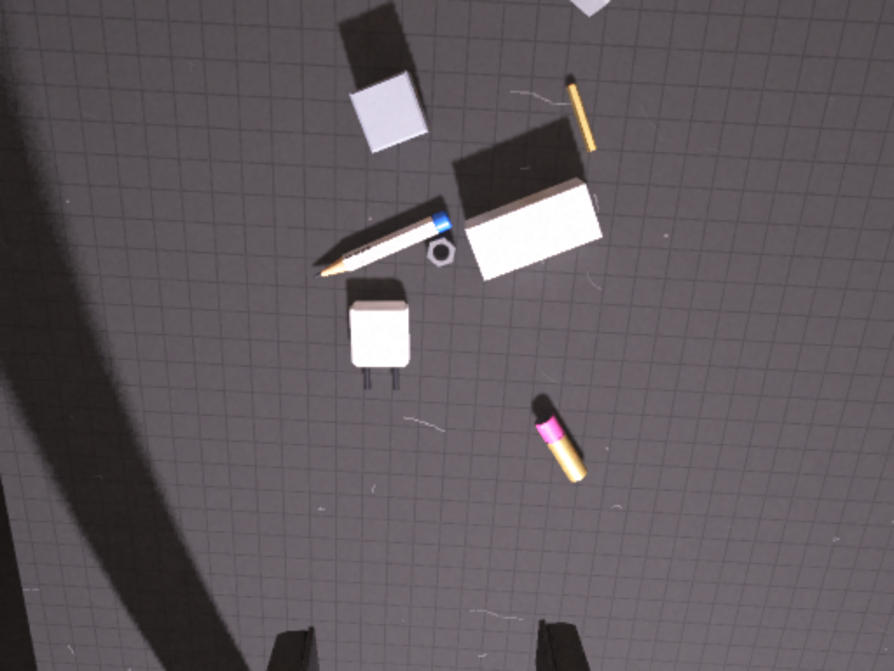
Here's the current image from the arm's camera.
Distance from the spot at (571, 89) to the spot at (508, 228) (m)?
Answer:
0.087
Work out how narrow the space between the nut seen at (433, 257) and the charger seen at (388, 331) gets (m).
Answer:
0.033
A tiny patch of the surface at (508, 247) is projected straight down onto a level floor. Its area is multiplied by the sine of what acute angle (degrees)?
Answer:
90
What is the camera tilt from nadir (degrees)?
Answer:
19
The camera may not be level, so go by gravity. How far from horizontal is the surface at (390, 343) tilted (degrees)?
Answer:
0
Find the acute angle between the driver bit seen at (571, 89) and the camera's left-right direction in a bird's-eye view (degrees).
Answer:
68
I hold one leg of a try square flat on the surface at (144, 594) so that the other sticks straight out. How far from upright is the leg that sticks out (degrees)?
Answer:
0
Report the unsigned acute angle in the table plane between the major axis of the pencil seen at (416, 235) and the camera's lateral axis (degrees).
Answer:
24
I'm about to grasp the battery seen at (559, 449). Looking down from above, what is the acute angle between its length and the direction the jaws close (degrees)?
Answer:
59
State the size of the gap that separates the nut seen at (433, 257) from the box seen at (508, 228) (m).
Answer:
0.011
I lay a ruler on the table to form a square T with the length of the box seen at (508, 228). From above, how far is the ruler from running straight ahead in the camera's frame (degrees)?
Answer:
21
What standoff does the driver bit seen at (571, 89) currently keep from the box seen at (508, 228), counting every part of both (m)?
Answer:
0.016
